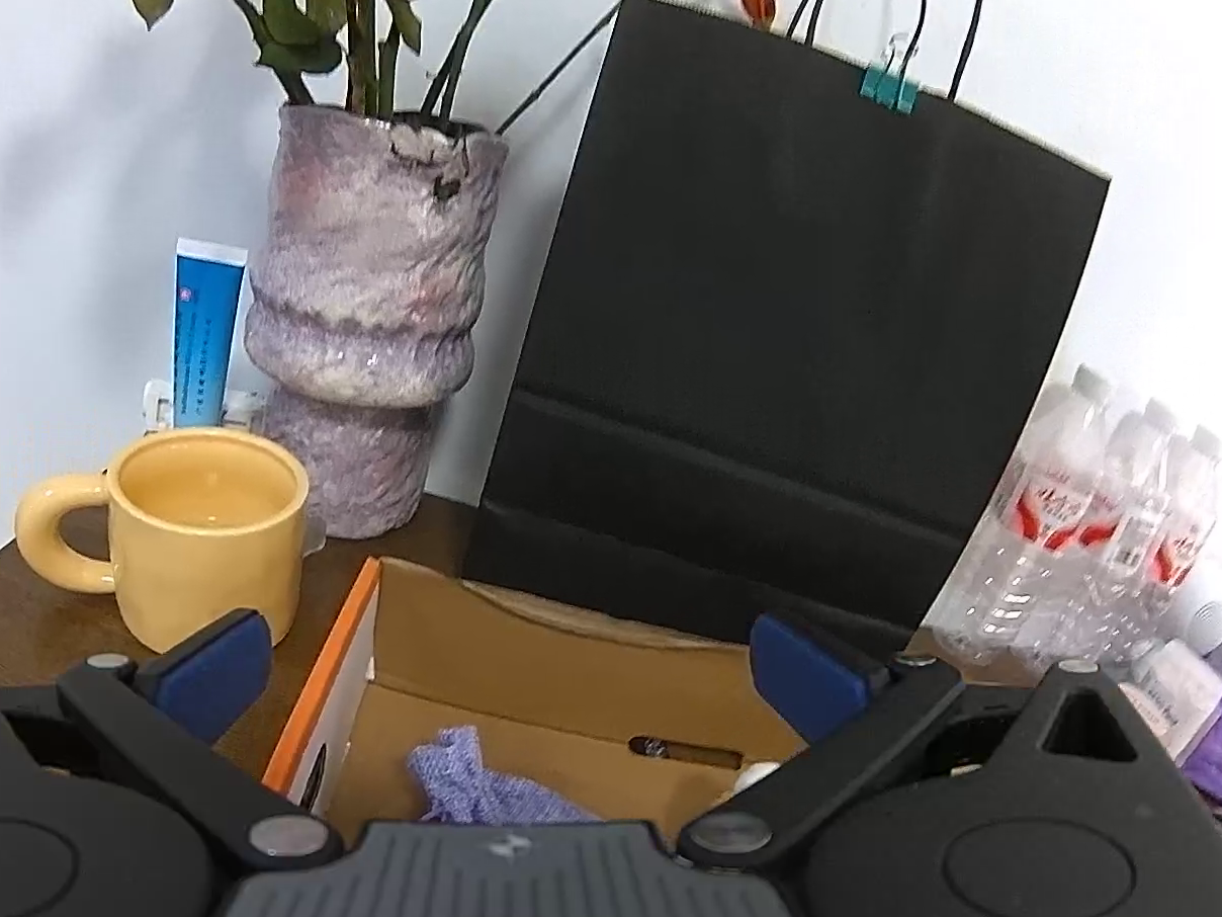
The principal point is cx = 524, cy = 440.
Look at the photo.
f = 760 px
Operator: Output the position of the yellow mug relative to the camera: x, y, z in millimeters, axes x right, y down, z forward.
Robot: (-110, 43, 298)
Operator: where is the purple vase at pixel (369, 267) relative to the camera? answer as x, y, z in millimeters, using x right, y down, z forward.
Robot: (-69, -79, 358)
